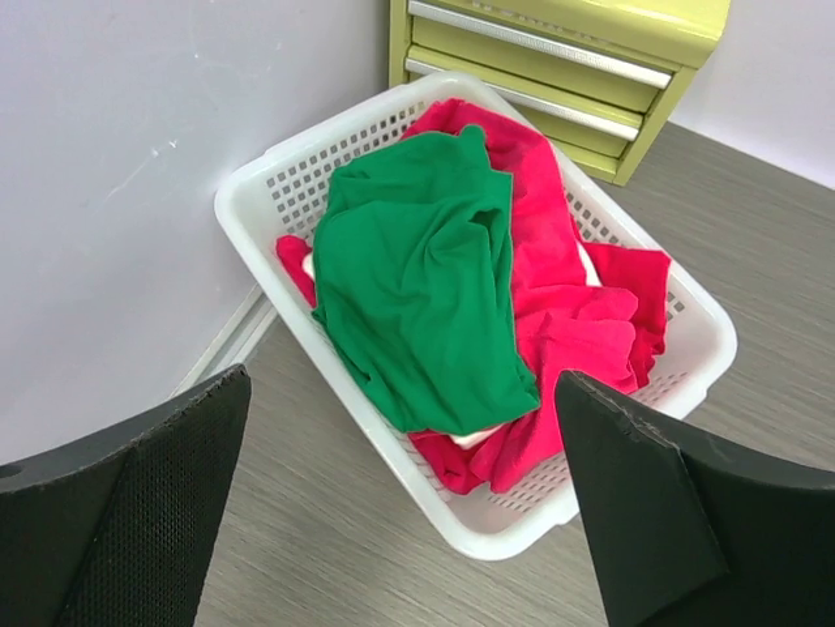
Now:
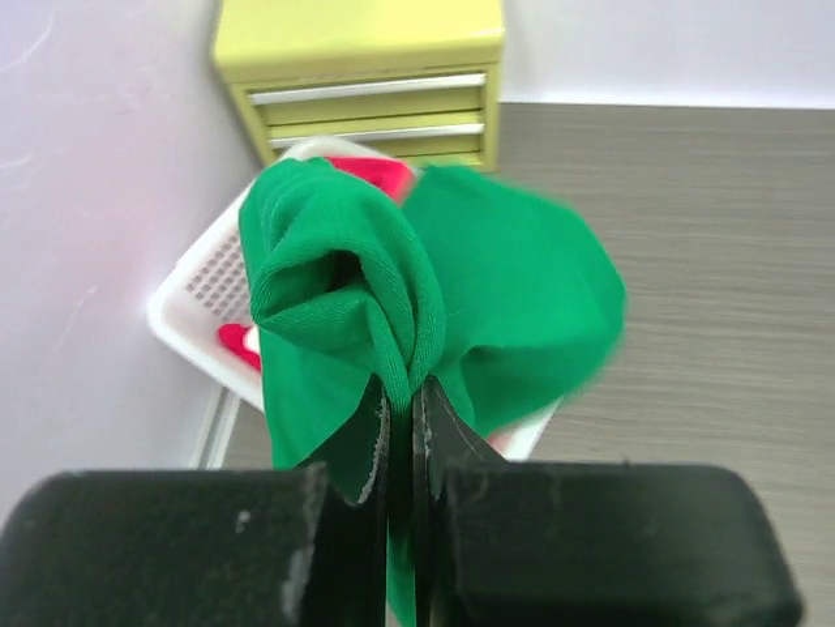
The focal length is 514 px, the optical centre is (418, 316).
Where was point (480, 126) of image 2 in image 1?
[635, 132]
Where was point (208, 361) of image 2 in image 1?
[264, 269]
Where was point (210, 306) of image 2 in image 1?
[282, 210]
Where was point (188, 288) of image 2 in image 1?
[269, 182]
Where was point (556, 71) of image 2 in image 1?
[731, 106]
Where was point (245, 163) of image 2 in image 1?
[370, 74]
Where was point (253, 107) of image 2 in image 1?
[407, 15]
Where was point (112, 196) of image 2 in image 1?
[232, 50]
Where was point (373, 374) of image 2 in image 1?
moved
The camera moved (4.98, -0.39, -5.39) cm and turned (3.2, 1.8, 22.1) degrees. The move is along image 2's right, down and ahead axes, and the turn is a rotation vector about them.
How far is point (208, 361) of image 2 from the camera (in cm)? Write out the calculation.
Same point in image 1: (264, 269)
Lens distortion: small
Without the rotation = (264, 269) rotated by (-3.2, -1.8, -22.1) degrees = (246, 362)
Shift in x = 246 - 208 = 38 px
Pixels from centre = 246 - 418 = -172 px
Depth = (focal length * move right - pixels from centre * move ahead) / shift = (514 * 4.98 - (-172) * (-5.39)) / 38 = (2559.72 - 927.08) / 38 = 1632.64 / 38 = 43.0 cm
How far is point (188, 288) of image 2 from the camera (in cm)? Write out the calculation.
Same point in image 1: (269, 182)
Lens distortion: small
Without the rotation = (269, 182) rotated by (-3.2, -1.8, -22.1) degrees = (219, 279)
Shift in x = 219 - 188 = 31 px
Pixels from centre = 219 - 418 = -199 px
Depth = (focal length * move right - pixels from centre * move ahead) / shift = (514 * 4.98 - (-199) * (-5.39)) / 31 = (2559.72 - 1072.61) / 31 = 1487.11 / 31 = 48.0 cm
